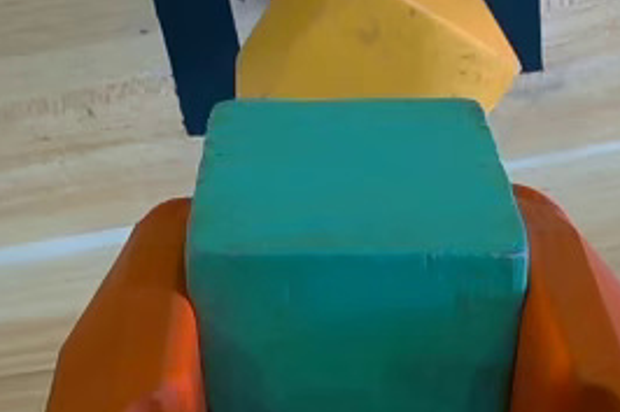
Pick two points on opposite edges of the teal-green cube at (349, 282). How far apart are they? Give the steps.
Physical size ≈ 4.1 cm
Edge pixels: (187, 282), (525, 282)
Size in the image = 525 - 187 = 338 px
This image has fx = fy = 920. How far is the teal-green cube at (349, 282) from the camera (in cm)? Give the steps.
Depth = focal length · physical size / size in the image = 920 · 4.1 / 338 = 11.2 cm
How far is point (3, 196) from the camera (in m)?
0.276
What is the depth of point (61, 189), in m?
0.275
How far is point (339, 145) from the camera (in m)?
0.126
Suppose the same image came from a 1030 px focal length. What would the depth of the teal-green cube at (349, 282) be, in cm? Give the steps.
Depth = focal length · physical size / size in the image = 1030 · 4.1 / 338 = 12.5 cm
